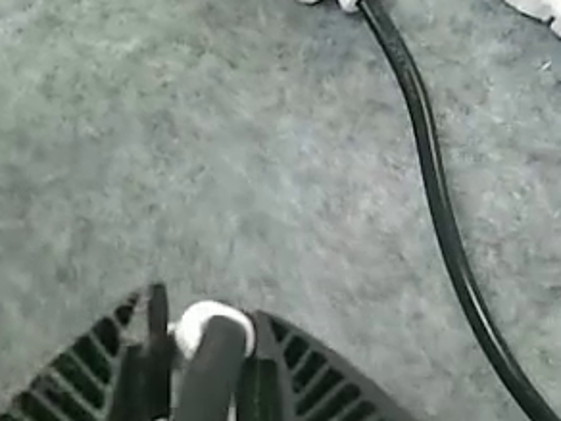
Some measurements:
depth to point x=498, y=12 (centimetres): 24.2
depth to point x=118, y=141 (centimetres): 21.8
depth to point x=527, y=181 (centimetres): 22.2
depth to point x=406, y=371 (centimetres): 19.6
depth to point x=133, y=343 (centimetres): 11.8
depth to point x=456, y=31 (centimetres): 23.9
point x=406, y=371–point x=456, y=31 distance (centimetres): 9.7
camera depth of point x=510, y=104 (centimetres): 23.2
